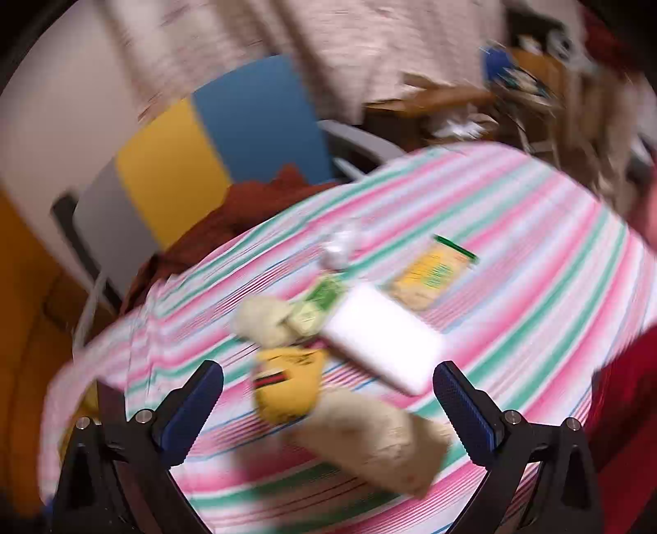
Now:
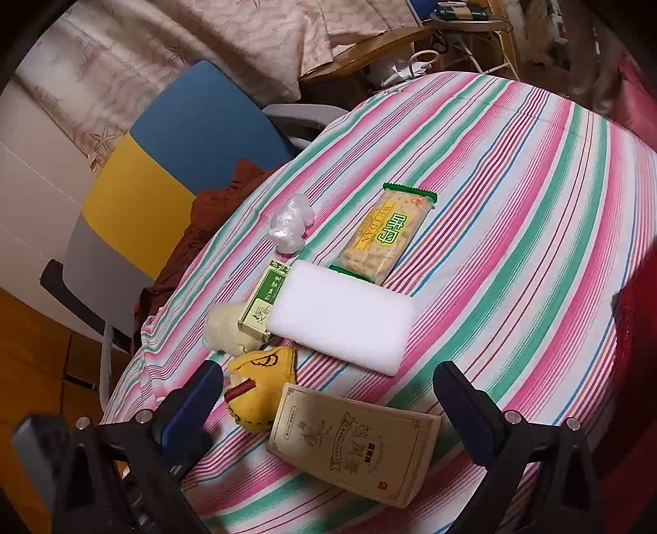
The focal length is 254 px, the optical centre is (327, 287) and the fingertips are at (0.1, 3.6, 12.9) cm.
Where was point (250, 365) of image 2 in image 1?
[281, 360]
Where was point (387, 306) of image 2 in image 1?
[424, 337]
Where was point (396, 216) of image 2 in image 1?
[441, 265]
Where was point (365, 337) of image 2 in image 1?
[404, 358]
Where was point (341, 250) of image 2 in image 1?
[386, 280]
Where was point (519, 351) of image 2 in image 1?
[517, 395]
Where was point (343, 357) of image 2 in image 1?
[378, 371]
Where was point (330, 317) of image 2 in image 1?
[381, 334]
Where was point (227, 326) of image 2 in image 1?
[264, 317]
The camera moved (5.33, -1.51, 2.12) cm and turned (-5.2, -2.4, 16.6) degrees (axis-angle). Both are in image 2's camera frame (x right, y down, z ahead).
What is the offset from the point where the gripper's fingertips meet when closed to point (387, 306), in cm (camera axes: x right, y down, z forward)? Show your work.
In image 1: (424, 337)
Lens distortion: too large to triangulate
Estimated depth ≈ 17.1 cm
Right of the camera = (x - centre x) * depth / focal length = (387 - 327) * 17.1 / 254 = 4.0 cm
Down from the camera = (y - centre y) * depth / focal length = (306 - 287) * 17.1 / 254 = 1.3 cm
Offset = (right, down, depth) - fingertips = (4.0, 1.3, 17.1) - (0.1, 3.6, 12.9) = (3.9, -2.3, 4.2) cm
Would closing now pinch that exact spot? no
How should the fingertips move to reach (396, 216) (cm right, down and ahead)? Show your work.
In image 1: (441, 265)
Lens distortion: too large to triangulate
Estimated depth ≈ 20.9 cm
Right of the camera ≈ 6.0 cm
Down from the camera ≈ -6.2 cm
Offset = (right, down, depth) - fingertips = (6.0, -6.2, 20.9) - (0.1, 3.6, 12.9) = (5.9, -9.8, 8.0) cm
Would closing now pinch that exact spot? no
